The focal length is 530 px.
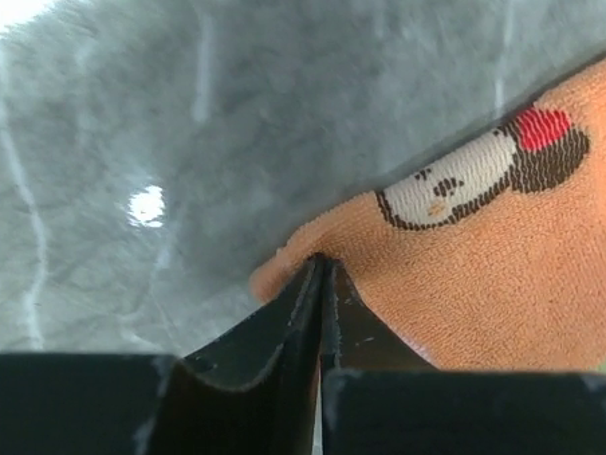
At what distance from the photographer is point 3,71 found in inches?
4.63

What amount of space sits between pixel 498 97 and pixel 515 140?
0.52 inches

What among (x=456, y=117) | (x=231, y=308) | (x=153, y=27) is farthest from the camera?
(x=231, y=308)

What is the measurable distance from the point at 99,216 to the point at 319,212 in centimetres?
5.7

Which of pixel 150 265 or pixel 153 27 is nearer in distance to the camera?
pixel 153 27

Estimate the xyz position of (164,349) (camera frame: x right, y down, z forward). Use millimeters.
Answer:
(-41, 37, 162)

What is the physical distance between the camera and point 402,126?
0.450ft

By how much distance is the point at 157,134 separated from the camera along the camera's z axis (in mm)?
129

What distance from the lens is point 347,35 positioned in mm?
124

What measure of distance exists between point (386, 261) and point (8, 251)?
0.330 ft

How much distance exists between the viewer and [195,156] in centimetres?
13.4

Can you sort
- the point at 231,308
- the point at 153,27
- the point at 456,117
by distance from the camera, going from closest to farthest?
the point at 153,27, the point at 456,117, the point at 231,308

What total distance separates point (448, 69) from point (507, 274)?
0.221ft

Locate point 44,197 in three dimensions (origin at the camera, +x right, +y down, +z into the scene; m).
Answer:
(-0.063, -0.007, 0.133)

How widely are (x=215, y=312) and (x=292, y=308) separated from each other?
0.197ft

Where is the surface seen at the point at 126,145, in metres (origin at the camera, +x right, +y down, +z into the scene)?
(-0.042, -0.020, 0.130)

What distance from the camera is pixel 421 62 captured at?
129 millimetres

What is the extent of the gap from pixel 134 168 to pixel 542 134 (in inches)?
4.29

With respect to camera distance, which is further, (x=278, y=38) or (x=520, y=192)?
(x=520, y=192)

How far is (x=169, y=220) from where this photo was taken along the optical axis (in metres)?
0.14

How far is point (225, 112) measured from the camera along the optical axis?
0.423ft

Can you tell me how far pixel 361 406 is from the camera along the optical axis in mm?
33
